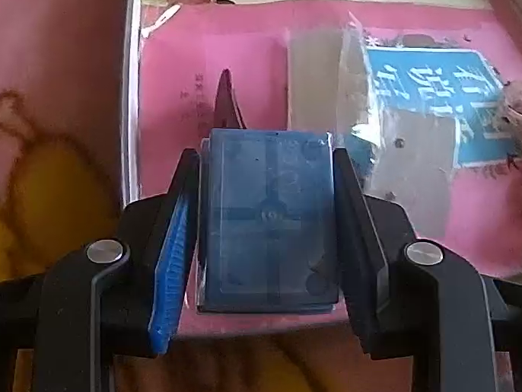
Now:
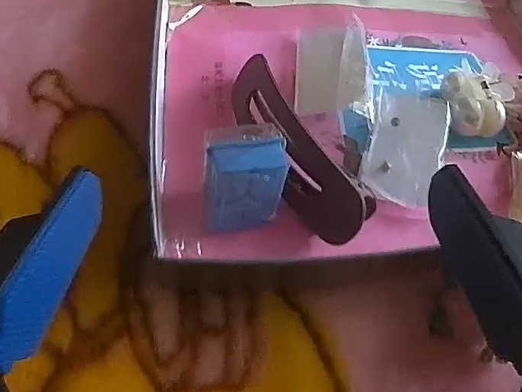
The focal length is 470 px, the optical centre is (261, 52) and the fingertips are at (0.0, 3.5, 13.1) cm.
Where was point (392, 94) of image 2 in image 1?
[394, 109]
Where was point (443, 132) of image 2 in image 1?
[452, 151]
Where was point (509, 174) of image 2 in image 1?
out of view
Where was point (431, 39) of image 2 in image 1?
[433, 37]
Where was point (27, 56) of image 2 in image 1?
out of view
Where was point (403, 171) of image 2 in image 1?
[410, 201]
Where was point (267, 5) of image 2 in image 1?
[252, 2]
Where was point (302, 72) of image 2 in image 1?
[294, 82]
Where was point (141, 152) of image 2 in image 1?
[112, 187]
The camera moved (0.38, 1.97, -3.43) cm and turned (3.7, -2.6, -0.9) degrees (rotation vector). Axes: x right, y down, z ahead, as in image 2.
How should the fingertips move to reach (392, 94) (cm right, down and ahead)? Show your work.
Match in image 1: (394, 109)
Lens distortion: small
Without the rotation = (394, 109) rotated by (-3.7, 2.6, 0.9) degrees = (418, 143)
Parallax in y = 143 − 94 = 49 px
Pixels from centre = 143 − 52 = 91 px
Depth = (focal length × move down − pixels from centre × move ahead) / parallax = (470 × 1.97 − 91 × (-3.43)) / 49 = (925.9 − (-312.13)) / 49 = 1238.03 / 49 = 25.3 cm
Right of the camera ≈ 7.2 cm
Down from the camera ≈ 2.3 cm
Offset = (right, down, depth) − fingertips = (7.2, 2.3, 25.3) − (0.0, 3.5, 13.1) = (7.2, -1.2, 12.2) cm
Between the fingers? no
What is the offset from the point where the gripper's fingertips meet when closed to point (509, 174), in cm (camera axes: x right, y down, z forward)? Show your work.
Match in image 1: out of view, so can't triangulate
Estimated depth ≈ 24.5 cm
Right of the camera ≈ 14.7 cm
Down from the camera ≈ 7.3 cm
Offset = (right, down, depth) − fingertips = (14.7, 7.3, 24.5) − (0.0, 3.5, 13.1) = (14.7, 3.8, 11.4) cm
Between the fingers? no
